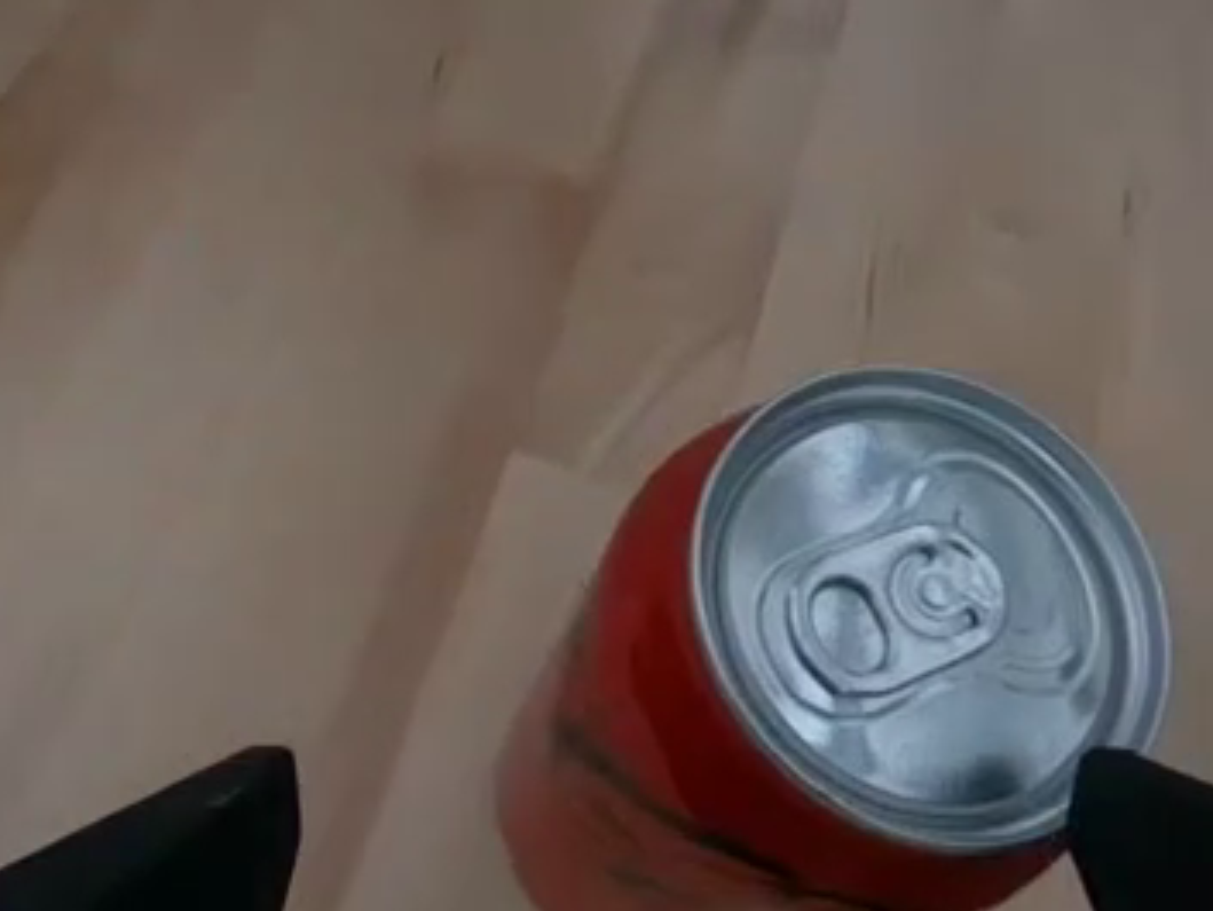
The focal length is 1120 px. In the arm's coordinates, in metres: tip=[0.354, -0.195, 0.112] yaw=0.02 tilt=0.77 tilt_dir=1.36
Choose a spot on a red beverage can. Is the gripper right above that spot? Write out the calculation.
Red beverage can: pixel (864, 672)
Where the gripper would land: (669, 824)
Offset right in the image ~ 0.017 m
Offset up in the image ~ 0.013 m
Image right, in the arm's axes = (cos(yaw), sin(yaw)) = (cos(0.02), sin(0.02)) = (1.000, 0.020)
Image up, in the arm's axes = (-sin(yaw), cos(yaw)) = (-0.020, 1.000)
Move = offset right * image right + offset up * image up = 0.017 * (1.000, 0.020) + 0.013 * (-0.020, 1.000) = (0.017, 0.013) m
Target = tip + move = (0.354, -0.195) + (0.017, 0.013) = (0.371, -0.182) m
Length of the move = sqrt(0.017**2 + 0.013**2) = 0.021 m
Lined up (within 0.02 m)? 0.021 >= 0.02, so no
